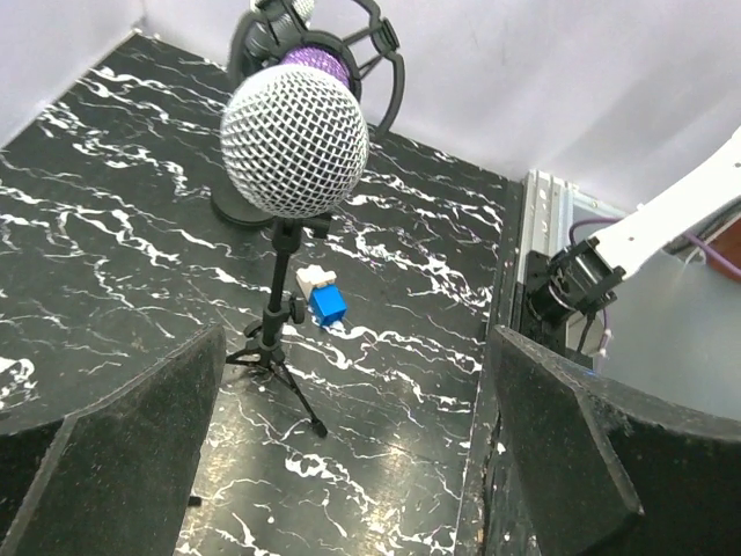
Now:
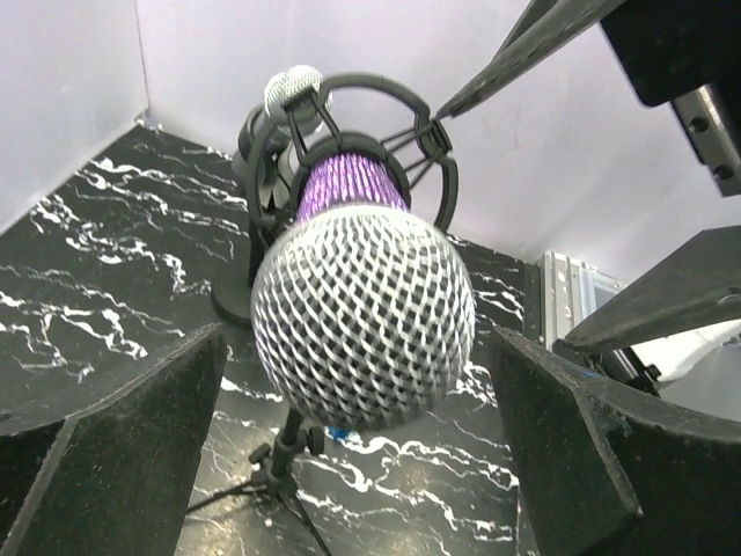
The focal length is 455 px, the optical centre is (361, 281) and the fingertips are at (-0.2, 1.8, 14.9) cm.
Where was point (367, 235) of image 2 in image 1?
[299, 86]
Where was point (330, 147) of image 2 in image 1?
[295, 40]
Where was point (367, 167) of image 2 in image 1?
[324, 58]
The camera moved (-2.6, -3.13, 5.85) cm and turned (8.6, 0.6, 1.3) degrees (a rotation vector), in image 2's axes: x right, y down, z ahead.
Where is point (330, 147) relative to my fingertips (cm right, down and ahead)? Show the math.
Same point in image 1: (295, 40)
Lens distortion: small
Corrected for the turn = (295, 40) rotated by (-8.6, -0.6, -1.3) degrees = (290, 123)
Disparity in x = 290 - 330 = -40 px
Pixels from centre = 290 - 361 = -71 px
Depth = (focal length * move right - pixels from centre * move ahead) / disparity = (455 * (-2.6) - (-71) * 5.85) / (-40) = (-1183 - (-415.35)) / (-40) = -767.65 / (-40) = 19.2 cm
Right of the camera = (x - centre x) * depth / focal length = (330 - 361) * 19.2 / 455 = -1.3 cm
Down from the camera = (y - centre y) * depth / focal length = (147 - 281) * 19.2 / 455 = -5.7 cm
From the fingertips = (right, down, depth) - fingertips = (-1.3, -5.7, 19.2) - (-0.2, 1.8, 14.9) = (-1.1, -7.5, 4.3) cm
Between the fingers? no
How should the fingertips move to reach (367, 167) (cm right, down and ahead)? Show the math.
Same point in image 1: (324, 58)
Lens distortion: small
Corrected for the turn = (324, 58) rotated by (-8.6, -0.6, -1.3) degrees = (317, 138)
Disparity in x = 317 - 367 = -50 px
Pixels from centre = 317 - 361 = -44 px
Depth = (focal length * move right - pixels from centre * move ahead) / disparity = (455 * (-2.6) - (-44) * 5.85) / (-50) = (-1183 - (-257.4)) / (-50) = -925.6 / (-50) = 18.5 cm
Right of the camera = (x - centre x) * depth / focal length = (367 - 361) * 18.5 / 455 = 0.2 cm
Down from the camera = (y - centre y) * depth / focal length = (167 - 281) * 18.5 / 455 = -4.6 cm
From the fingertips = (right, down, depth) - fingertips = (0.2, -4.6, 18.5) - (-0.2, 1.8, 14.9) = (0.4, -6.4, 3.6) cm
Between the fingers? no
